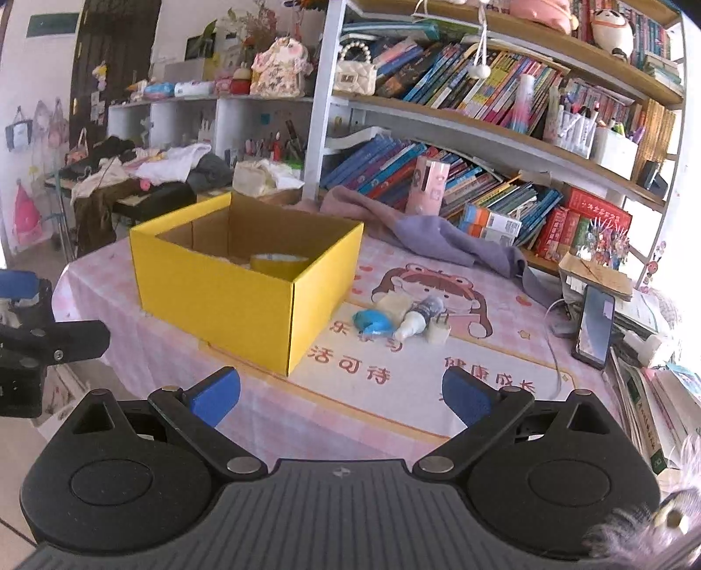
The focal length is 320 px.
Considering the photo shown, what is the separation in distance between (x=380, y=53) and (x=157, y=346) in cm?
80.2

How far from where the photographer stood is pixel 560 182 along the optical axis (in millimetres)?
708

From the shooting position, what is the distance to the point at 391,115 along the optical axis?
0.90 metres

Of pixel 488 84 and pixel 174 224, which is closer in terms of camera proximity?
pixel 174 224

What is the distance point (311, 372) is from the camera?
1.156 feet

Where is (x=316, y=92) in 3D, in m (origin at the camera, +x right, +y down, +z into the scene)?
(-0.054, -0.500, 0.710)

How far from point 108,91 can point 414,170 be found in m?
1.94

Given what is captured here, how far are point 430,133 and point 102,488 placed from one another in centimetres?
100.5

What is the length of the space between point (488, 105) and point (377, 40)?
0.32m

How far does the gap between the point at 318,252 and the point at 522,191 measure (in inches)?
22.34

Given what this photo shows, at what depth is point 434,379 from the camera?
0.37 metres

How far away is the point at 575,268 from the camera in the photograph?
1.808 ft

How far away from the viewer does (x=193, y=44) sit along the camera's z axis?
3.363 ft

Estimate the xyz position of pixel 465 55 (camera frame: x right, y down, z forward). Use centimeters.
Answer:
(31.3, -58.2, 60.5)

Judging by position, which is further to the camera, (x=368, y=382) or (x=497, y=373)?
(x=497, y=373)

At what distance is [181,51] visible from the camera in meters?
1.08

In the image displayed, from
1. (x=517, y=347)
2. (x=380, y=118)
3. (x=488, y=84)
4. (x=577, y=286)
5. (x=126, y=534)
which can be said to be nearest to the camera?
(x=126, y=534)

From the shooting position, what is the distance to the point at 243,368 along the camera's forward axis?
338 mm

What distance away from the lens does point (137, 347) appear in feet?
1.29

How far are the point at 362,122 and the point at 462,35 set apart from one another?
460 mm

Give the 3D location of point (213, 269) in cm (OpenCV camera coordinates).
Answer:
(-12.2, -2.2, 30.2)

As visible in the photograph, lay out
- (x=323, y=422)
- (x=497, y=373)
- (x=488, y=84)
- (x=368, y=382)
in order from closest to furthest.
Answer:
1. (x=323, y=422)
2. (x=368, y=382)
3. (x=497, y=373)
4. (x=488, y=84)

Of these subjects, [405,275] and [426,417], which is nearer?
[426,417]
